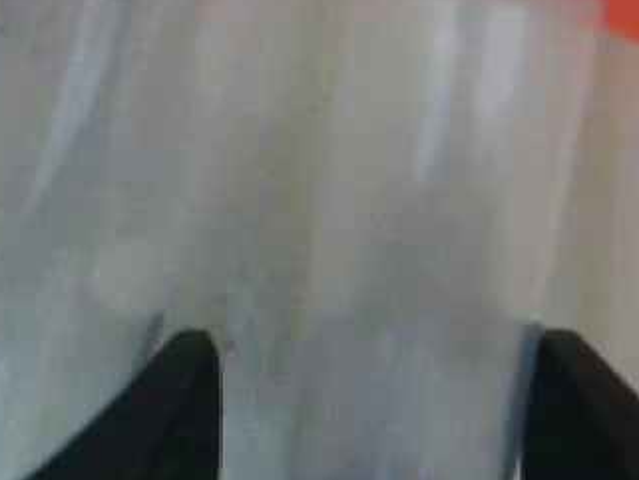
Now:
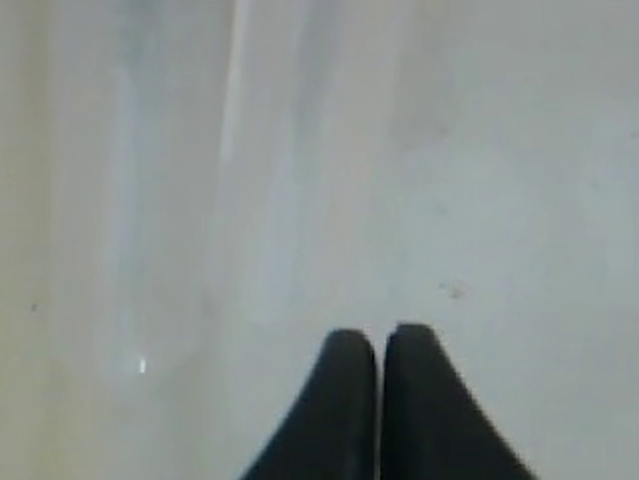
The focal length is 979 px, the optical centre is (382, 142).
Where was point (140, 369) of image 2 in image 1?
out of view
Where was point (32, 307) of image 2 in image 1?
out of view
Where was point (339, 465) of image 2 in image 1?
on the gripper
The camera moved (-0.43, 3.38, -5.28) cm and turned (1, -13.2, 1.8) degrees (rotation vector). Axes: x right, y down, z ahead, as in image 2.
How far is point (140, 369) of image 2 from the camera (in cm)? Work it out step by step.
In image 1: out of view, so can't triangulate
Estimated depth ~ 20.3 cm
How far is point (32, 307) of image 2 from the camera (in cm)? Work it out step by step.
In image 1: out of view, so can't triangulate
Estimated depth ~ 18.5 cm
